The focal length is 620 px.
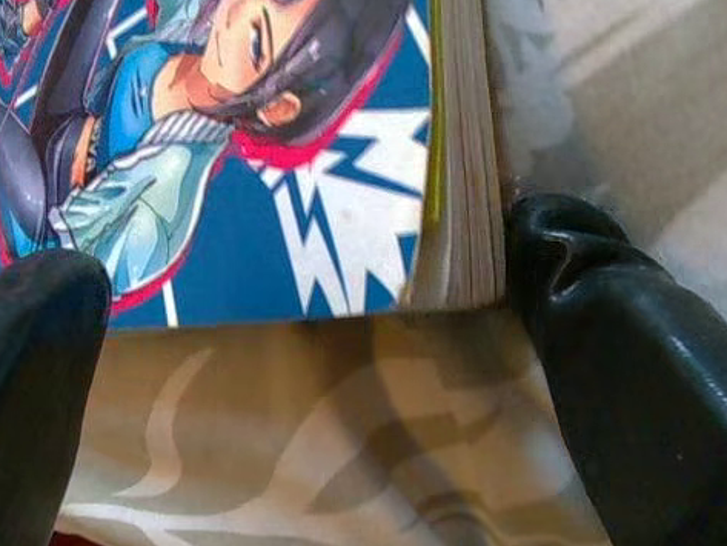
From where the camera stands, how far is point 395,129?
0.310ft

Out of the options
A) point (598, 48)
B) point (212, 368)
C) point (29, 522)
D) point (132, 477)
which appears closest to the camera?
point (29, 522)

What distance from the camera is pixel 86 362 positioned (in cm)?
8.4

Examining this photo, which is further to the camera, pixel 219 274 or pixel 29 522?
pixel 219 274

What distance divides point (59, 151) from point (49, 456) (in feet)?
0.395

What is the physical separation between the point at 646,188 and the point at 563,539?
5.8 centimetres

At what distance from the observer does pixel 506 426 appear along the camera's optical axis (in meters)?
0.102

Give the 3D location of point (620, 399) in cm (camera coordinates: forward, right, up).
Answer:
(7.6, 3.1, -1.5)

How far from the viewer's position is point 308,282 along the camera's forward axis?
101 millimetres

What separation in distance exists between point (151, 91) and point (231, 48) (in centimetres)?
3.0

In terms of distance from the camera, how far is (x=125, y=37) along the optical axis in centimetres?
15.1

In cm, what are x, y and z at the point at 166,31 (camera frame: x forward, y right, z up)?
(13.9, -4.6, 5.6)

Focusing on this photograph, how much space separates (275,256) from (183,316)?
28 millimetres

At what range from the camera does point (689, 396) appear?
0.064 metres

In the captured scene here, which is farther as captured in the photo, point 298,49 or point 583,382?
point 298,49

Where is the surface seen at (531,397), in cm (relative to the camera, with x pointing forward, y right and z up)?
(10.0, 2.6, -2.0)

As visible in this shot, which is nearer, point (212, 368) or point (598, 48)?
point (598, 48)

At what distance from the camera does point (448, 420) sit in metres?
0.107

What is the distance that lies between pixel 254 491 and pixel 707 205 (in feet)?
0.342

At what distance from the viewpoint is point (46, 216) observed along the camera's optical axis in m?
0.167

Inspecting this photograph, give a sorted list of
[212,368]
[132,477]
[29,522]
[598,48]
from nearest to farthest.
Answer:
[29,522]
[598,48]
[212,368]
[132,477]

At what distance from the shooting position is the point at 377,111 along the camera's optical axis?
9.7 centimetres

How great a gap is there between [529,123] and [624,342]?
1.44 inches
